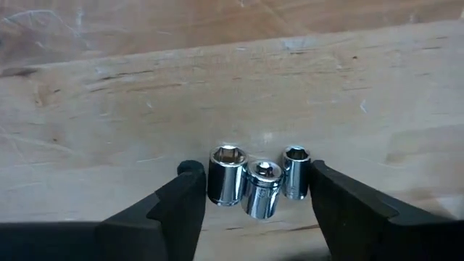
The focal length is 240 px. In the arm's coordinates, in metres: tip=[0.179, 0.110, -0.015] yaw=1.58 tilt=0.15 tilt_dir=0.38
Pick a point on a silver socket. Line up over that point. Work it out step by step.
Silver socket: at (228, 156)
Spot straight below the gripper: (258, 171)
Error right in the picture ~ -0.014 m
Error up in the picture ~ 0.013 m
Picture right, in the arm's axes = (cos(yaw), sin(yaw)) = (cos(1.58), sin(1.58)) = (-0.009, 1.000)
Picture up, in the arm's axes = (-sin(yaw), cos(yaw)) = (-1.000, -0.009)
Move = error right * picture right + error up * picture up = -0.014 * (-0.009, 1.000) + 0.013 * (-1.000, -0.009) = (-0.013, -0.014) m
Goal = tip + move = (0.179, 0.110) + (-0.013, -0.014) = (0.166, 0.096) m
Length of the move = sqrt((-0.013)**2 + (-0.014)**2) = 0.019 m
Lined up before moving (within 0.02 m)? 0.019 < 0.02, so yes
